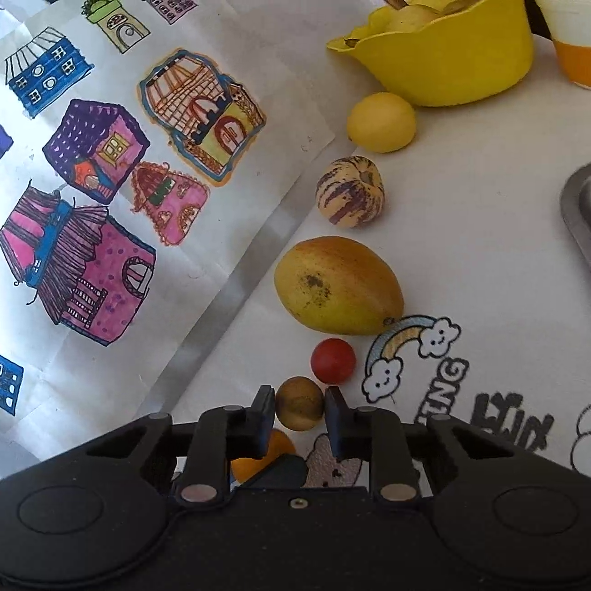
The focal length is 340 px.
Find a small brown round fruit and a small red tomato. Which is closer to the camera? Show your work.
Small brown round fruit: pixel (299, 397), depth ≈ 13.6 cm
Small red tomato: pixel (334, 358), depth ≈ 16.8 cm
Depths: 13.6 < 16.8
Answer: small brown round fruit
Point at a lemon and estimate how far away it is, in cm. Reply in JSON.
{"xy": [382, 124], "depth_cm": 24.0}
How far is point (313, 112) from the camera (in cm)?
27.0
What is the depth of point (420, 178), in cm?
22.7
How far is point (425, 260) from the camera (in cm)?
18.6
